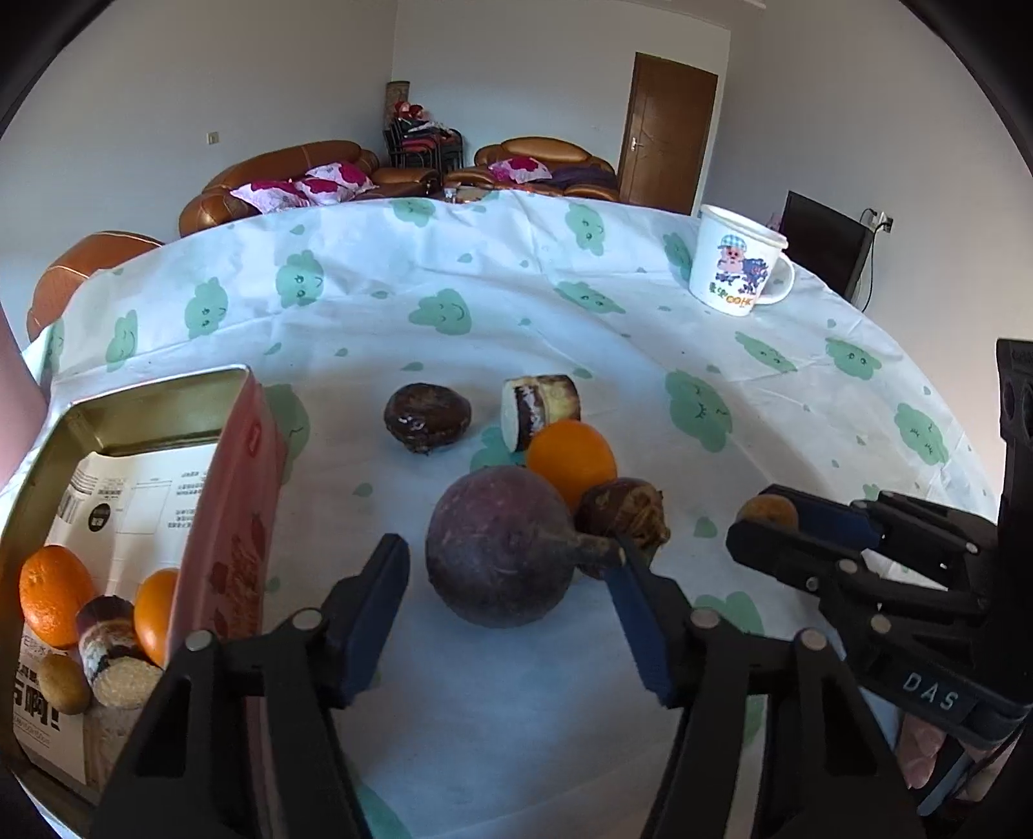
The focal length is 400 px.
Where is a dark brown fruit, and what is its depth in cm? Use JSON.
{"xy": [425, 417], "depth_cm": 16.6}
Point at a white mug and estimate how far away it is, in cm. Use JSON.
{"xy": [736, 252], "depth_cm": 29.5}
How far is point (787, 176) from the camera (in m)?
1.91
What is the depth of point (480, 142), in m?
3.38
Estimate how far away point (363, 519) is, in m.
0.15
